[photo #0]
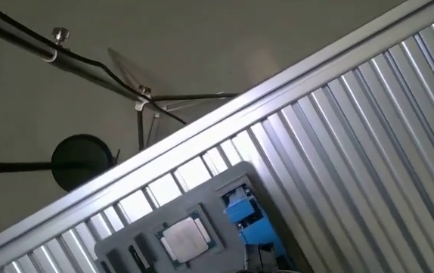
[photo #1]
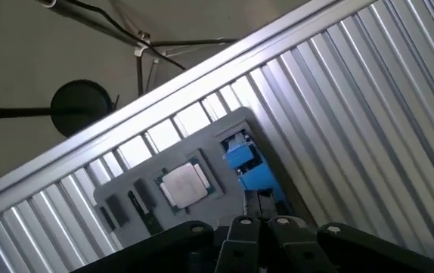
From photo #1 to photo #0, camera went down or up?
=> up
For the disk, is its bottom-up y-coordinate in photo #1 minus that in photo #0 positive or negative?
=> positive
